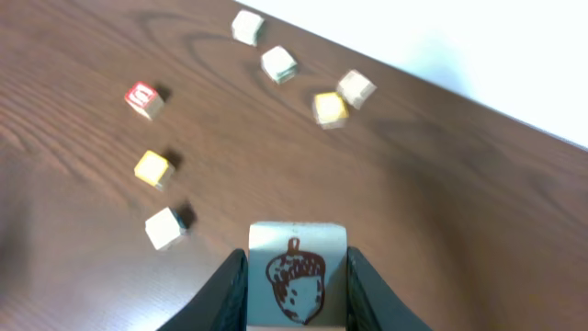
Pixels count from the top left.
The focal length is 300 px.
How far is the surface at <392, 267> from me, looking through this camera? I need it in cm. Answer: 36.0cm
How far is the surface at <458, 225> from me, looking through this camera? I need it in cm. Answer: 37.8cm
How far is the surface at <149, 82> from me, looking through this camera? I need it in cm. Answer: 42.2cm
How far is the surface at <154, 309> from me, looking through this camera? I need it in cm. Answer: 33.6cm
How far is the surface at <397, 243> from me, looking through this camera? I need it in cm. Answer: 36.9cm
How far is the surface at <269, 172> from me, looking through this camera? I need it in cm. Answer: 38.9cm
